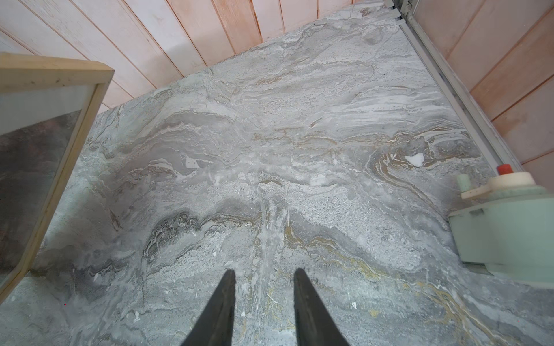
**Question:** Which one is more in the foreground, the surface at <223, 290> or the surface at <156, 16>?
**Answer:** surface at <223, 290>

**Question:** Which is nearer to us in this shot, the surface at <237, 239> or the surface at <113, 184>?
**Answer:** surface at <237, 239>

**Question:** Estimate how far the surface at <323, 262> lies from the surface at <113, 184> in the physical scene. [inches]
**Answer:** 16.9

**Question:** the depth at the surface at <489, 104>? [inches]
**Answer:** 11.5

**Question:** Quick one: depth of the surface at <295, 253>? [inches]
**Answer:** 10.5

**Question:** Depth of the surface at <323, 262> from the viewer? [inches]
**Answer:** 10.0

**Question:** what's the real distance the surface at <489, 104> to the surface at <223, 290>
[inches]
**Answer:** 17.2

